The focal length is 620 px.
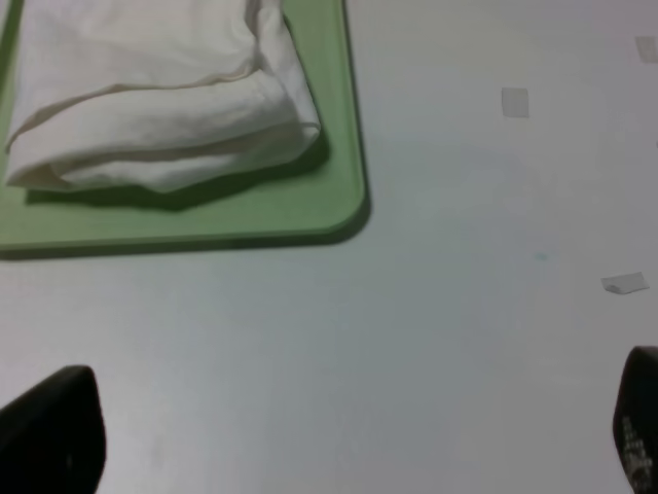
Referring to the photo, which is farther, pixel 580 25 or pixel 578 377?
pixel 580 25

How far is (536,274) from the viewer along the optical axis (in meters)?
0.370

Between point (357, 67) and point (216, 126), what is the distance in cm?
14.1

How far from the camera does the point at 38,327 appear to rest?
34.1 centimetres

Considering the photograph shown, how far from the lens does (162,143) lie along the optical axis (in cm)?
37.4

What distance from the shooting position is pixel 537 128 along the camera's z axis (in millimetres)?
430

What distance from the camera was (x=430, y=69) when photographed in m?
0.461

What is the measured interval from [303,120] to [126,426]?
21.0cm

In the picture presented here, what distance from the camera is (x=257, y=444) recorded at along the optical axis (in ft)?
1.013

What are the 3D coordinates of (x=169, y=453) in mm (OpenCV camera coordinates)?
(-80, 98, 305)

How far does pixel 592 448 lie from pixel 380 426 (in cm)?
11.3

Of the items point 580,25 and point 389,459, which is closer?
point 389,459

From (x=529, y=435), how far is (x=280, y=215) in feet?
0.615

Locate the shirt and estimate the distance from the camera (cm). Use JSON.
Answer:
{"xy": [154, 93], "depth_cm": 38.1}

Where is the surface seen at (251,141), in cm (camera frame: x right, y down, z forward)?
(-5.2, -6.8, 38.9)

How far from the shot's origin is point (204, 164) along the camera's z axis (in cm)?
38.6

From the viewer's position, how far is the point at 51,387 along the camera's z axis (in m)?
0.109
